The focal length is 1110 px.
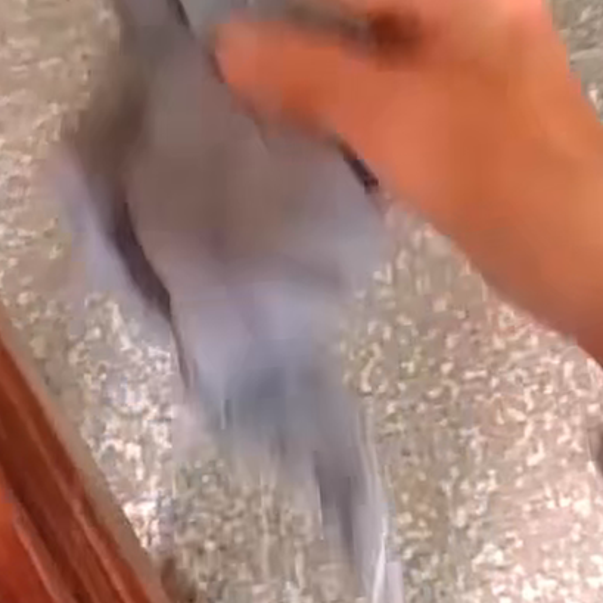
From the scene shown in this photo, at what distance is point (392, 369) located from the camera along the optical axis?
0.71 metres

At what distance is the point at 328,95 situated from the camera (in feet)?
0.90

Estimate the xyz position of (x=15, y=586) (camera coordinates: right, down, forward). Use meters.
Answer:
(-0.080, 0.079, 0.313)

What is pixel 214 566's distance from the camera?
2.253 ft

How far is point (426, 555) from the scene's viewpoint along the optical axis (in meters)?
0.69

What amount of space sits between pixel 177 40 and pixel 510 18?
87 millimetres

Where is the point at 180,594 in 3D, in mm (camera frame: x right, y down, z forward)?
(-74, 178, 686)

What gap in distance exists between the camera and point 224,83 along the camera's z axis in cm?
28.7

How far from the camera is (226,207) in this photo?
294mm

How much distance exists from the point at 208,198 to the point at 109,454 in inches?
17.05

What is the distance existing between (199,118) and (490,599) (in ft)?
1.59

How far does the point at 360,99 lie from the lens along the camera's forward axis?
0.27 meters

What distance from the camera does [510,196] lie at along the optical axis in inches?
10.28

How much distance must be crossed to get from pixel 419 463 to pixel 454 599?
0.272ft

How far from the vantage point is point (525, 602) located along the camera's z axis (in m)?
0.69

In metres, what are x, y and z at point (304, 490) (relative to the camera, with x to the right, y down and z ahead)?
(0.001, 0.115, 0.690)
